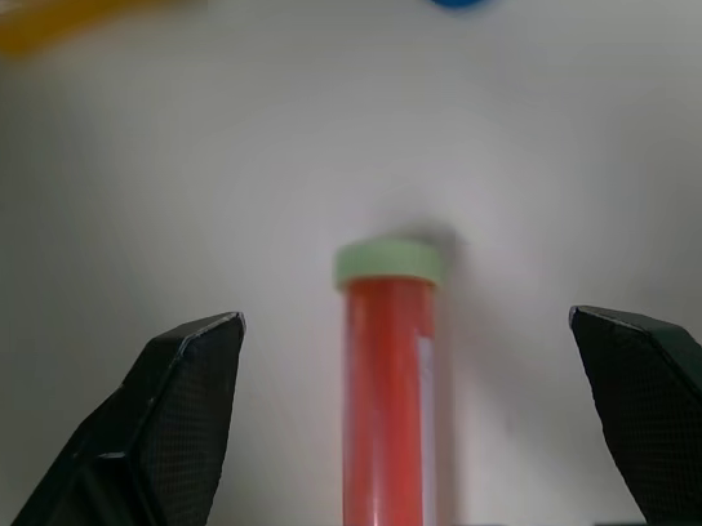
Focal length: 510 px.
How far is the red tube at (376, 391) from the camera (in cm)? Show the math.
True span ≈ 2.7 cm
Endpoints: (345, 391), (432, 391)
Span in pixels = 432 - 345 = 87 px
Depth = focal length * true span / span in pixels = 510 * 2.7 / 87 = 15.8 cm
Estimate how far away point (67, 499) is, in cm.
5.6
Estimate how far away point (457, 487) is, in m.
0.15
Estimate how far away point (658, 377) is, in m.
0.07
